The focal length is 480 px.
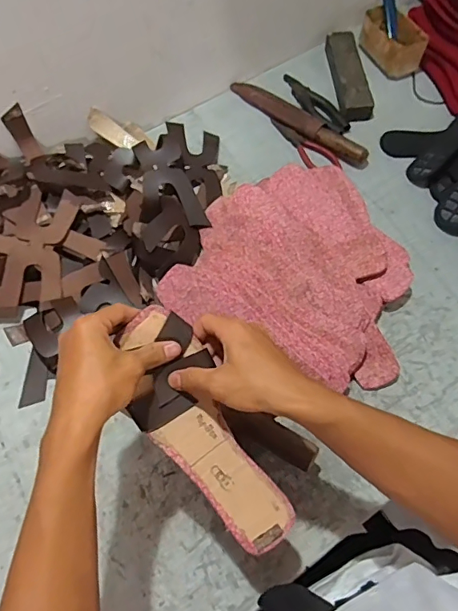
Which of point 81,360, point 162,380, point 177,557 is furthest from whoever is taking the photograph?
point 177,557

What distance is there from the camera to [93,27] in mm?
640

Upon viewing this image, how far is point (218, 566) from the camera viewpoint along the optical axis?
551 millimetres

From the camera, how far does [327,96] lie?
87.4 centimetres

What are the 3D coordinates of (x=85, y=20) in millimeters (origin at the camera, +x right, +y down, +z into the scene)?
(-187, -371, 628)

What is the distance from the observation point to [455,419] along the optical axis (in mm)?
625

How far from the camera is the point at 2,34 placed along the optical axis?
0.584 meters

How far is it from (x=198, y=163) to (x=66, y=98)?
0.713ft

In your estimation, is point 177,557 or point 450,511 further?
point 177,557

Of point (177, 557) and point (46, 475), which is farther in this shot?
point (177, 557)

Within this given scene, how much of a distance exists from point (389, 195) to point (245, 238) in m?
0.270

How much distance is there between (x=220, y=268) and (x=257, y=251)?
0.057 metres

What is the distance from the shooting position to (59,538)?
32.6 centimetres

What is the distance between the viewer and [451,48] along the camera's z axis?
0.865m

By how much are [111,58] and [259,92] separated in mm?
274

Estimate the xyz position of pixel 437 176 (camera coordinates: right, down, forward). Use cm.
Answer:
(34.4, -21.3, 79.4)

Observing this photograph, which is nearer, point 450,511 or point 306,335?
point 450,511

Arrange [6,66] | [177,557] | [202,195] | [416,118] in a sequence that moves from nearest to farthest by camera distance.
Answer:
[177,557] → [6,66] → [202,195] → [416,118]

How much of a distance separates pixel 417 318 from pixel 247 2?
556mm

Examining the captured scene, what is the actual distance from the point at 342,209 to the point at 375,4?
48.6cm

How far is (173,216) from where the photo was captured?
703mm

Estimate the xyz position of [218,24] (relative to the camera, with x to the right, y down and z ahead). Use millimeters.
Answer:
(-16, -447, 766)

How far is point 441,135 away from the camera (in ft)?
2.662
